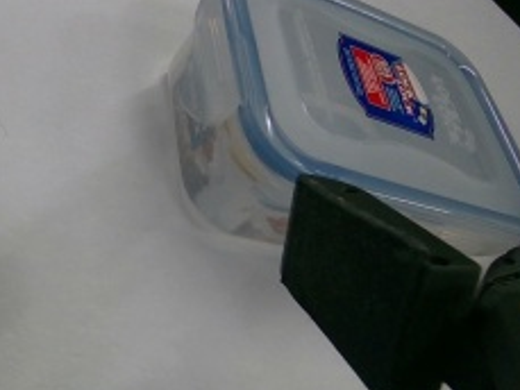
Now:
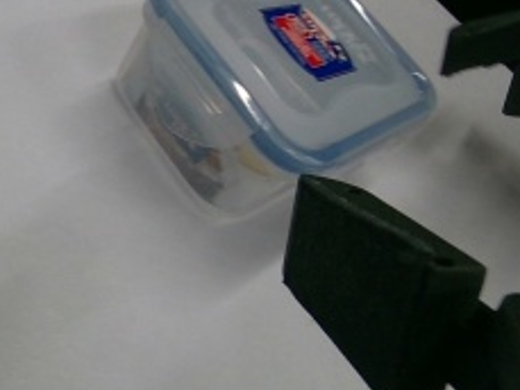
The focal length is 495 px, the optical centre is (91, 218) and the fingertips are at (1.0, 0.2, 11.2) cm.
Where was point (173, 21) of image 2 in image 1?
out of view
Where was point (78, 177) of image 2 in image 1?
[102, 173]
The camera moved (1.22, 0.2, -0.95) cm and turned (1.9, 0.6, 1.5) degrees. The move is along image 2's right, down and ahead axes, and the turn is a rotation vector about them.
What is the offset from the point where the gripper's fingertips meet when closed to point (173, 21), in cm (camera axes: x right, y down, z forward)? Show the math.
Same point in image 1: out of view, so can't triangulate
Depth by eye ≈ 16.8 cm
Right of the camera = (x - centre x) · depth / focal length = (173 - 91) · 16.8 / 495 = 2.8 cm
Down from the camera = (y - centre y) · depth / focal length = (21 - 218) · 16.8 / 495 = -6.7 cm
From the fingertips = (right, down, depth) - fingertips = (2.8, -6.7, 16.8) - (1.0, 0.2, 11.2) = (1.8, -6.9, 5.6) cm
Between the fingers? no
